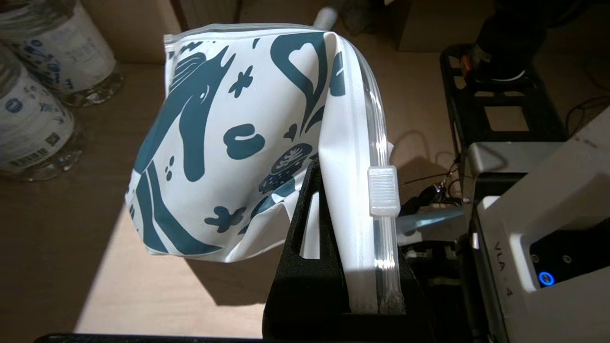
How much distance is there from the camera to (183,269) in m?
0.223

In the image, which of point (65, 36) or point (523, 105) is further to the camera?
point (523, 105)

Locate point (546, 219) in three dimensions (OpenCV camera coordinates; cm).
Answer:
(22.7, 4.3, 29.4)

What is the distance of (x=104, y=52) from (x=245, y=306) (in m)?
0.255

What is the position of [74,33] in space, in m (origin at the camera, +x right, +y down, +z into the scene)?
(-0.188, -0.114, 0.249)

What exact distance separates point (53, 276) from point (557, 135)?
1.953 feet

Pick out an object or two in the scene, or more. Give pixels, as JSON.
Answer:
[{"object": "bag", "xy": [228, 133]}, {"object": "white slider", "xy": [382, 191]}]

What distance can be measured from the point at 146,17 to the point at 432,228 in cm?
71.4

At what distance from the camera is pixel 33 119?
0.219 metres

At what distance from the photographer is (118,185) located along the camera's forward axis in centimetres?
25.6

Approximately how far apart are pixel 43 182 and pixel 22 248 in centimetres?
5.7

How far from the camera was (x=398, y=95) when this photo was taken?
129.4cm

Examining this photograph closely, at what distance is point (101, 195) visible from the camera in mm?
252

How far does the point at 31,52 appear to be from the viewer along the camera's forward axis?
0.789ft

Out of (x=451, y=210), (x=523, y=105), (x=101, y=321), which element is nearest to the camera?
(x=101, y=321)

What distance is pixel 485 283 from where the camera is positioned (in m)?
0.380

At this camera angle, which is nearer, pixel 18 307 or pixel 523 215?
pixel 18 307

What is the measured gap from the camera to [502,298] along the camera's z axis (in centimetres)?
34.5
